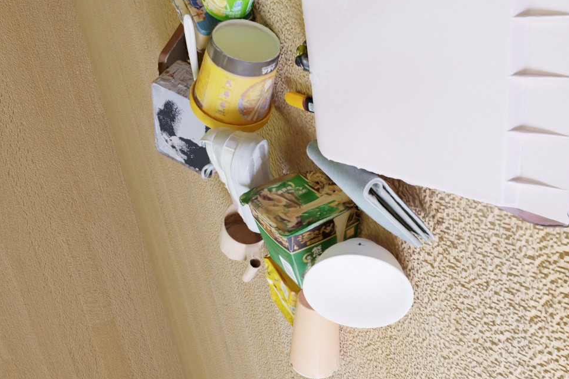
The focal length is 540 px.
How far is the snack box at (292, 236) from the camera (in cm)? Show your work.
Endpoints: (243, 193), (311, 266)
Actual size: about 12.4 cm
Size in pixels = sqrt((311 - 243)^2 + (266 - 193)^2) = 100 px
Depth = focal length * actual size / size in pixels = 540 * 12.4 / 100 = 67.0 cm
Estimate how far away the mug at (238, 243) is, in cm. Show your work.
Endpoints: (224, 214), (261, 266)
Actual size: about 11.2 cm
Size in pixels = sqrt((261 - 224)^2 + (266 - 214)^2) = 64 px
Depth = focal length * actual size / size in pixels = 540 * 11.2 / 64 = 94.5 cm
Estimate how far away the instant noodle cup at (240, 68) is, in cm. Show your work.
Endpoints: (236, 18), (236, 129)
Actual size: about 14.9 cm
Size in pixels = 129 - 18 = 111 px
Depth = focal length * actual size / size in pixels = 540 * 14.9 / 111 = 72.5 cm
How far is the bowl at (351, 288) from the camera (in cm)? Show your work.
Endpoints: (302, 288), (412, 288)
Actual size: about 12.5 cm
Size in pixels = 412 - 302 = 110 px
Depth = focal length * actual size / size in pixels = 540 * 12.5 / 110 = 61.4 cm
